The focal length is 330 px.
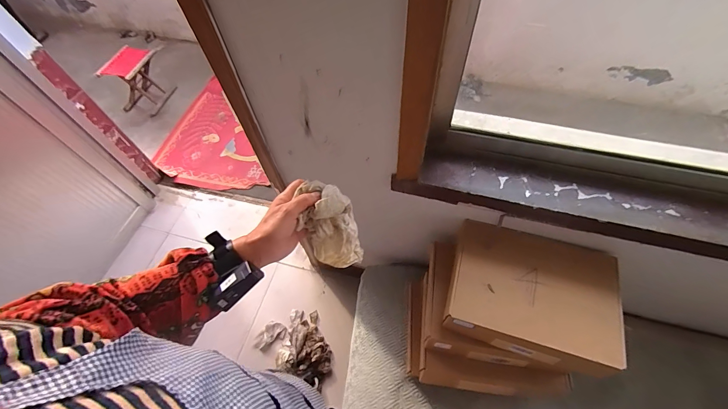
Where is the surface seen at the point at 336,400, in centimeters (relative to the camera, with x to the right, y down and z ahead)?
(-10.5, 74.1, 126.1)

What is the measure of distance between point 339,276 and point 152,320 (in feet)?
3.672

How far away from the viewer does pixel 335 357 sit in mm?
1354

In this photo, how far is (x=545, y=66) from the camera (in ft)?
6.106

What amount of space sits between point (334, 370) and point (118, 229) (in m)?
1.223

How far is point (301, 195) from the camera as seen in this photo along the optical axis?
50.0cm

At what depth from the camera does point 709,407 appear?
2.951 feet

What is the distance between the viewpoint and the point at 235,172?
6.133 ft

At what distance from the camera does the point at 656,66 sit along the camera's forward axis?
5.541ft

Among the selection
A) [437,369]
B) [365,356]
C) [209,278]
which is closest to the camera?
[209,278]

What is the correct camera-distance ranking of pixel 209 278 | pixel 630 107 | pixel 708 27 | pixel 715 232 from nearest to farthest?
pixel 209 278 → pixel 715 232 → pixel 708 27 → pixel 630 107

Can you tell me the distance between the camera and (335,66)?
56.4cm

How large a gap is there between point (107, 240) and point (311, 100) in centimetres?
148.4

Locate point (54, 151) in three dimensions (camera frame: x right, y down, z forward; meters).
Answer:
(-1.262, -0.215, 1.364)

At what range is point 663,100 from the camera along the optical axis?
6.044ft

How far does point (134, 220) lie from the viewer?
1680mm

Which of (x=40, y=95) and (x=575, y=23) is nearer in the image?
(x=40, y=95)

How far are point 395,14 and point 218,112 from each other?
1904 mm

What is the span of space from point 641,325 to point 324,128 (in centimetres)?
109.2

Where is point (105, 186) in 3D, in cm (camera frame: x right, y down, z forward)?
(-120.0, -8.4, 155.3)

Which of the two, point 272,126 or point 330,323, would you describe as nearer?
point 272,126

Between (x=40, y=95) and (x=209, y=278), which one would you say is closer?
(x=209, y=278)

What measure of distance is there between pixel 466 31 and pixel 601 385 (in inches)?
39.36
